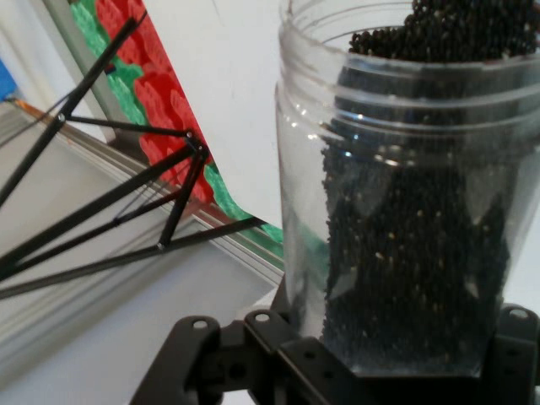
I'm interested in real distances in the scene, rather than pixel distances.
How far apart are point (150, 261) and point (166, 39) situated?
582 mm

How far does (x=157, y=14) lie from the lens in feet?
1.985

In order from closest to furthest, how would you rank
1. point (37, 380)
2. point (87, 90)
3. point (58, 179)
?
point (87, 90)
point (37, 380)
point (58, 179)

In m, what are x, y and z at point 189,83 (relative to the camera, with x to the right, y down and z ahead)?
(-0.103, -0.151, 0.653)

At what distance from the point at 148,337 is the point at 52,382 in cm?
16.7

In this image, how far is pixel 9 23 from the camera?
1.307 m

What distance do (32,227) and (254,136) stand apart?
1.144 meters

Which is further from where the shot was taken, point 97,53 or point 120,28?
point 97,53

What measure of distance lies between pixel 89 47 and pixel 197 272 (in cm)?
53.0

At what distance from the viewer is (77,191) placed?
161.8cm

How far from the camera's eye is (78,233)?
119.9cm

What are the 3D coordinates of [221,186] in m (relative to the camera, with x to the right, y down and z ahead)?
(-0.090, -0.029, 0.936)

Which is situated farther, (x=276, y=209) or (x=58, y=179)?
(x=58, y=179)

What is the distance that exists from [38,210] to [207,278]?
82.8 cm

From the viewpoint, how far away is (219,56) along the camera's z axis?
0.543 m

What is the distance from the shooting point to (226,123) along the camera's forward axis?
0.632m

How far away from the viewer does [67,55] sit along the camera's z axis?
3.639 ft

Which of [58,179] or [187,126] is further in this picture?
[58,179]

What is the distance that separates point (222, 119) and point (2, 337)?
0.663 meters

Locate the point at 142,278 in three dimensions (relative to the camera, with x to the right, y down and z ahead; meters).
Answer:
(-0.264, 0.156, 1.052)

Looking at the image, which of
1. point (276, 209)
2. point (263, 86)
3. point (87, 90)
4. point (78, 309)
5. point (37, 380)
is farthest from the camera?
point (78, 309)

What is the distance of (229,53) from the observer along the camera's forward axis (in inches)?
20.66

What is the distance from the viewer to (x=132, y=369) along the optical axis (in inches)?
34.01
